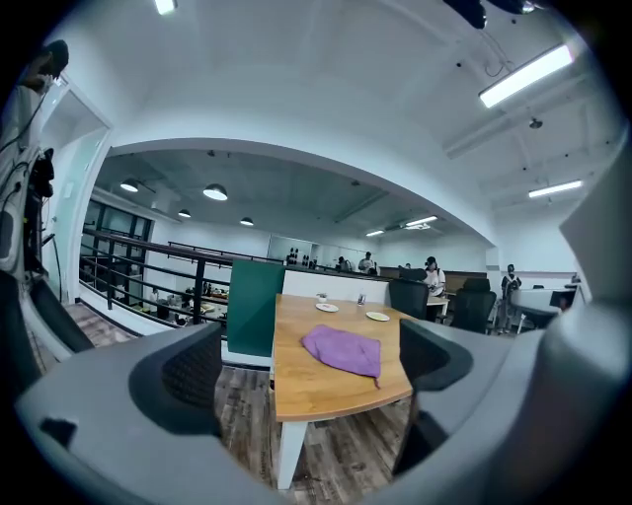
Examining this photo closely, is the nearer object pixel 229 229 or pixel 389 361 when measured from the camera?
pixel 389 361

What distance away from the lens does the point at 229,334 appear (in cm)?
113.2

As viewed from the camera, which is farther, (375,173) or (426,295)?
(375,173)

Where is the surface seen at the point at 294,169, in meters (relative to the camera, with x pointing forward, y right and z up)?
(3.503, -0.507, 2.114)

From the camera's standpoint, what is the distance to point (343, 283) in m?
1.314

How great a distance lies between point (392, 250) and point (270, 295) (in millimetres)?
5833

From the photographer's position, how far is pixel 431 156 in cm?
190.4

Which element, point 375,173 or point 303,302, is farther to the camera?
point 375,173

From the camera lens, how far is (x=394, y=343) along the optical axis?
0.555 m

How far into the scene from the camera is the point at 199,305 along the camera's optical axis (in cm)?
112.8

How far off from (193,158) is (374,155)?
4.458 metres

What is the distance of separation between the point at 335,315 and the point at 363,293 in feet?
1.419

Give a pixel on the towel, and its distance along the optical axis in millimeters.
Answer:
(343, 351), 477 millimeters

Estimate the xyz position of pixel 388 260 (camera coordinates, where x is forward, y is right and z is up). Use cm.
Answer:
(577.3, 305.8, -39.0)

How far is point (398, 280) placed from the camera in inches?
56.86

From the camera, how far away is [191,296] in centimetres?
110.1

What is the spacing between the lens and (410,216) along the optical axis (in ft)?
15.641

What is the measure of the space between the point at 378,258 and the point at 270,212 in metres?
4.725
